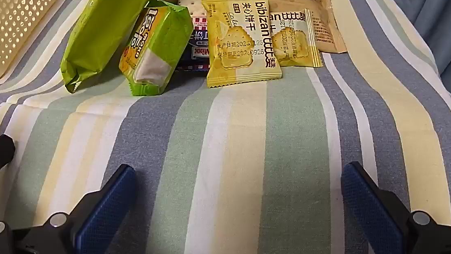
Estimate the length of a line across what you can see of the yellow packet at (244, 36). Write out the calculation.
Real size ≈ 4.9 cm
Endpoints: (208, 41), (270, 33)
Size in the image = √((270 - 208)² + (41 - 33)²) = 63 px
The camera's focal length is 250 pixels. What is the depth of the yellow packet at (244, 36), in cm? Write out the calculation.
Distance = focal length × real size / size in the image = 250 × 4.9 / 63 = 19.4 cm
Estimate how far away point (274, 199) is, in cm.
11.0
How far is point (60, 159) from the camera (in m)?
0.117
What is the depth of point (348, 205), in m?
0.106
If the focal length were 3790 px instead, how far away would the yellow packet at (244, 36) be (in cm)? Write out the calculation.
Distance = focal length × real size / size in the image = 3790 × 4.9 / 63 = 294.8 cm
